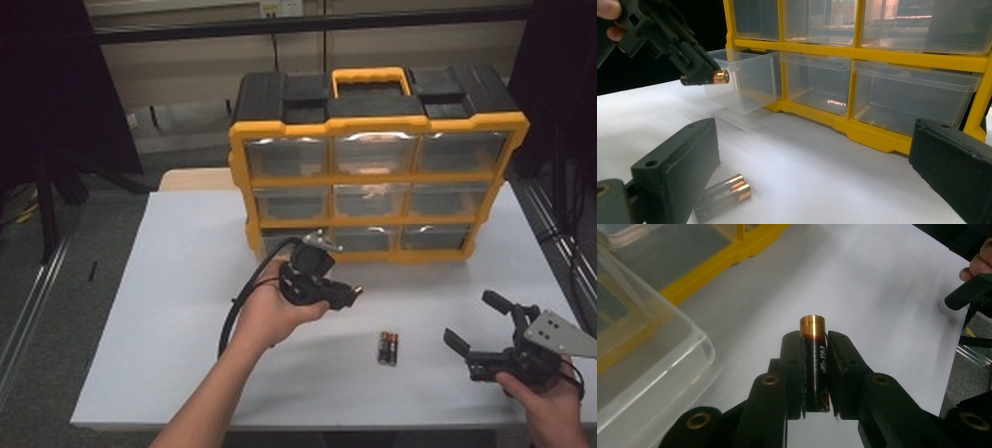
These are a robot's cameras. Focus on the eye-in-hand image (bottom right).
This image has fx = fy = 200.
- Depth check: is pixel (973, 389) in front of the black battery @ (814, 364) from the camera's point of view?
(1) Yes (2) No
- (2) No
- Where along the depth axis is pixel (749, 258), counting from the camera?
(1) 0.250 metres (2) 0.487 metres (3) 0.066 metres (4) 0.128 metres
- (1) 0.250 metres
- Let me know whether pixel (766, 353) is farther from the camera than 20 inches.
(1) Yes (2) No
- (2) No
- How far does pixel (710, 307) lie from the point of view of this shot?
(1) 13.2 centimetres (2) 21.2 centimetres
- (2) 21.2 centimetres
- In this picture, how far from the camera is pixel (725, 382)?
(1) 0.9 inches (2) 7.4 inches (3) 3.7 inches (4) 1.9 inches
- (2) 7.4 inches
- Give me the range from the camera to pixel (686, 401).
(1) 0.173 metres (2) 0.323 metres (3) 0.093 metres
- (1) 0.173 metres
